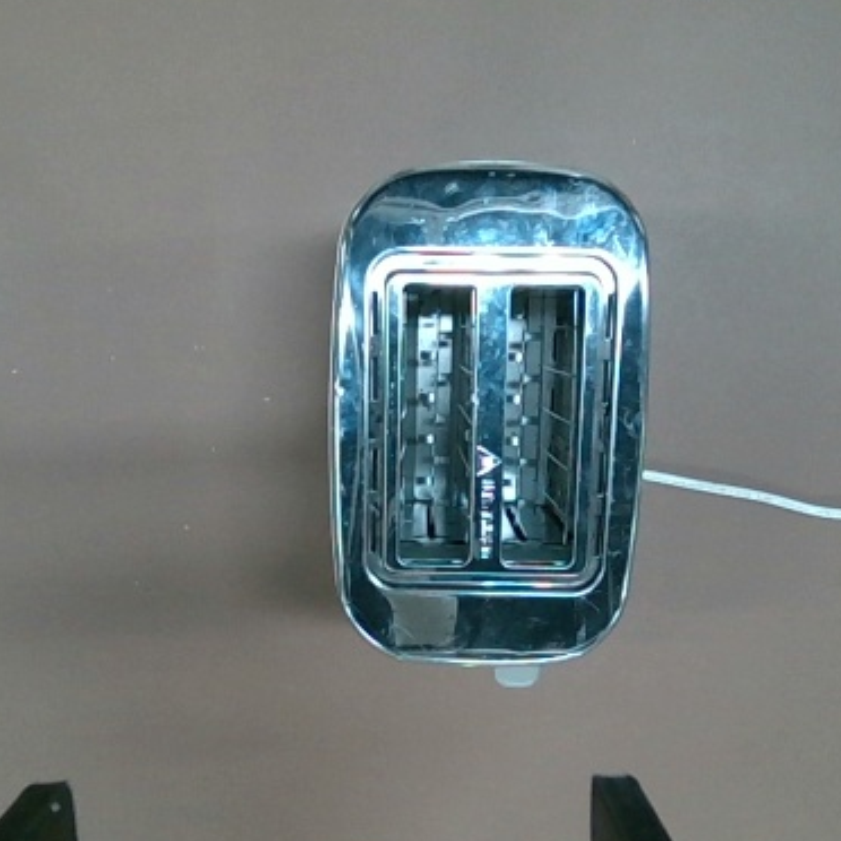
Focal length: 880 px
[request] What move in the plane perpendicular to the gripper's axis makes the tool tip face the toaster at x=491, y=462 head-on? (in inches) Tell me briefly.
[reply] 2.5in to the right and 1.4in up should do it.
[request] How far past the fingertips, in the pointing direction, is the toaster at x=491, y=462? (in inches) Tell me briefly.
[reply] 10.8in along the approach axis.
